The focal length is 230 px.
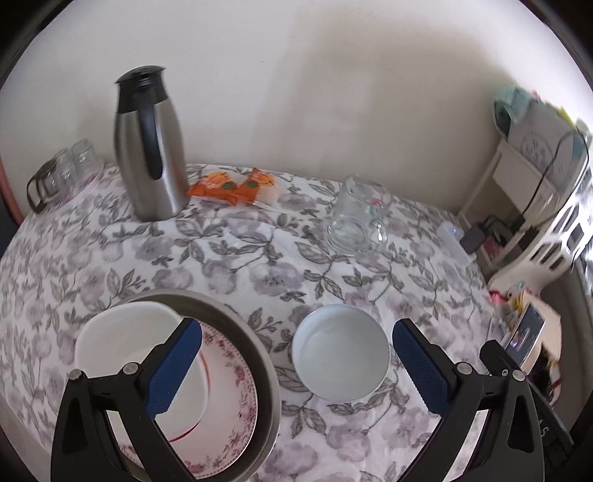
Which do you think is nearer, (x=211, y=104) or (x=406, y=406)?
(x=406, y=406)

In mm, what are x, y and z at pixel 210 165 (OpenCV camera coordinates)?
(-207, -218, 495)

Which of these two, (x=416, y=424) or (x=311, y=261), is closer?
(x=416, y=424)

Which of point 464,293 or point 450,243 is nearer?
point 464,293

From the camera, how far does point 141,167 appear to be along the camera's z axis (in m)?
0.278

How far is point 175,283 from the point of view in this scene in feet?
0.975

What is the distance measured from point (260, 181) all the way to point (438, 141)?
1.474ft

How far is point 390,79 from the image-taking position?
34.2cm

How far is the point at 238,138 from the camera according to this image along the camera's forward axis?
475mm

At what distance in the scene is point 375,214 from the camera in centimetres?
30.3

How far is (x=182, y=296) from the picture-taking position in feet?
0.765

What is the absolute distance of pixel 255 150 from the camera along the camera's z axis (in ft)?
1.643

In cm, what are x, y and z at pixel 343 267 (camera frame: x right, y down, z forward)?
(7.6, 2.0, 35.5)

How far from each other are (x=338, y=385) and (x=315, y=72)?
53.9cm

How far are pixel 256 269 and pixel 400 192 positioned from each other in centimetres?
45.7

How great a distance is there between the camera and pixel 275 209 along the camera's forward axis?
1.302ft

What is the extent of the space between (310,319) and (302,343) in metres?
0.029

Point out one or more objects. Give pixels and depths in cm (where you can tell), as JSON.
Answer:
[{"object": "worktop", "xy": [237, 259], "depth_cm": 34.1}, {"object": "plain white bowl-like dish", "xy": [122, 333]}, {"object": "clear glass mug", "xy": [357, 219]}, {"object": "round grey metal-rimmed tray", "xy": [259, 356], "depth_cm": 20.9}, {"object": "small round ceramic bowl", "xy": [341, 352], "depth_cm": 26.1}]
